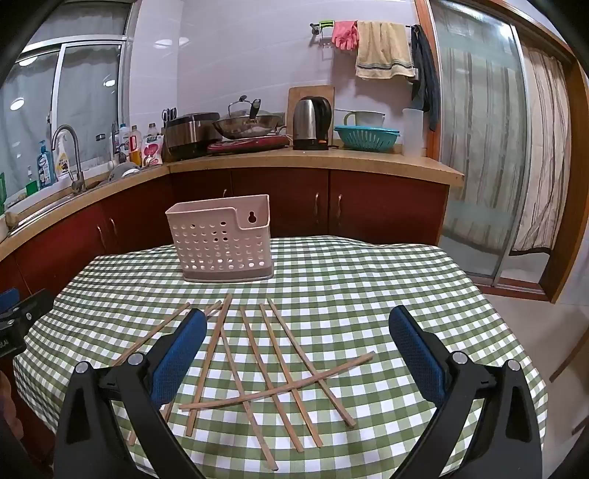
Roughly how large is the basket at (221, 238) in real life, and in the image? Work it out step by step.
Actual size ≈ 15.7 cm
Edge pixels: (217, 199), (223, 282)
Size in pixels = √((223 − 217)² + (282 − 199)²) = 83 px
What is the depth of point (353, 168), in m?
0.604
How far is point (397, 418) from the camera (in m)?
0.174
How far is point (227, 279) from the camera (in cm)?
40.9
